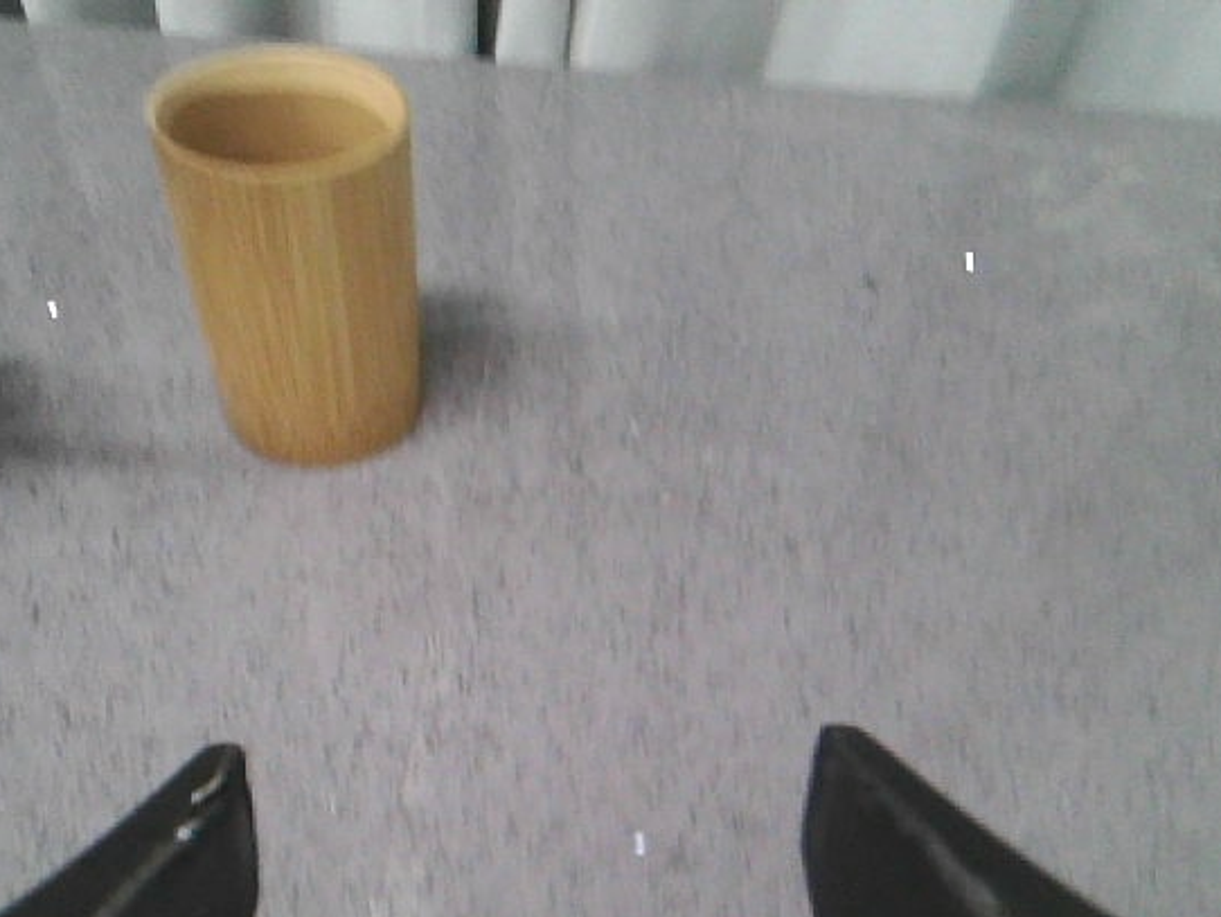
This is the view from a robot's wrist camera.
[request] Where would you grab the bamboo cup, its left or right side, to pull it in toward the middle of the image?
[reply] right
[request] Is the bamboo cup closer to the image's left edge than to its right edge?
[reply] yes
